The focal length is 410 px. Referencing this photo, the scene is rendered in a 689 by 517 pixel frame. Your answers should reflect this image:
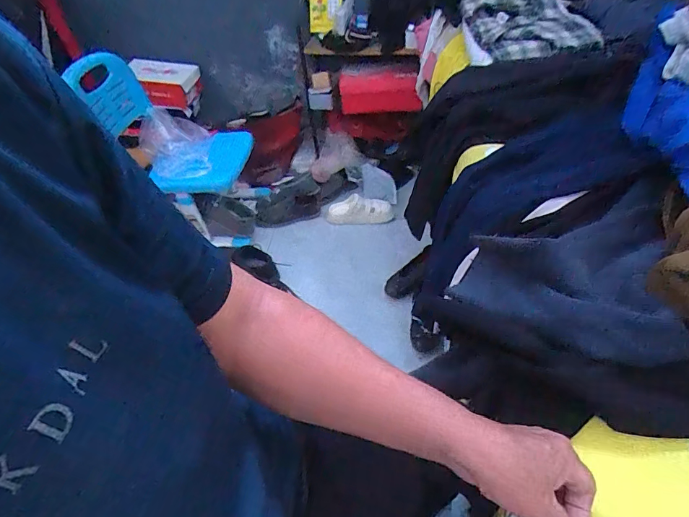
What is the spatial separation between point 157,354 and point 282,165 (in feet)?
5.570

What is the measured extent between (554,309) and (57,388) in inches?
17.85

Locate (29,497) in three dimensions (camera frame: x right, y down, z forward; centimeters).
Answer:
(-11.7, 8.9, 15.1)

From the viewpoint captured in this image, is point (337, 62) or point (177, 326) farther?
point (337, 62)

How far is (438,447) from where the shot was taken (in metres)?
0.341

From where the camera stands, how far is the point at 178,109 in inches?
66.51

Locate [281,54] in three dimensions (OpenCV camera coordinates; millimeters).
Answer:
(-271, -875, 1739)

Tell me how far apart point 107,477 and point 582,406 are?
1.466 feet

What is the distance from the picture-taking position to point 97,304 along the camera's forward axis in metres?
0.193

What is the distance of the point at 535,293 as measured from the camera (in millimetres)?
475

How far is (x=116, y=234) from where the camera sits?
0.212 m

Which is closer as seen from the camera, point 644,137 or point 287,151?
point 644,137

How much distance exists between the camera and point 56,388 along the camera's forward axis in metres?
0.164

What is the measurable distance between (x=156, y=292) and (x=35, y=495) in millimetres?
107

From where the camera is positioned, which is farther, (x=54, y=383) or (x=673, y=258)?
(x=673, y=258)

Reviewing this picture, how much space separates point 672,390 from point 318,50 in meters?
1.566

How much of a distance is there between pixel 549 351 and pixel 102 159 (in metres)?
0.455

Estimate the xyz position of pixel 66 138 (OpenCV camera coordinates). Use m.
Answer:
(-0.133, -0.058, 0.195)

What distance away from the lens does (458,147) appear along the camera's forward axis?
1035mm

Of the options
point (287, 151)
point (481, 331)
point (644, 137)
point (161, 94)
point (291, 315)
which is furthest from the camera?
point (287, 151)

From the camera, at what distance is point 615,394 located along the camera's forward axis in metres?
0.419

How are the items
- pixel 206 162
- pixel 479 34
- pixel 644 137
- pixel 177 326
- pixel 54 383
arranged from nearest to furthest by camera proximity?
1. pixel 54 383
2. pixel 177 326
3. pixel 644 137
4. pixel 479 34
5. pixel 206 162

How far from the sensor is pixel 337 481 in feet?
1.461
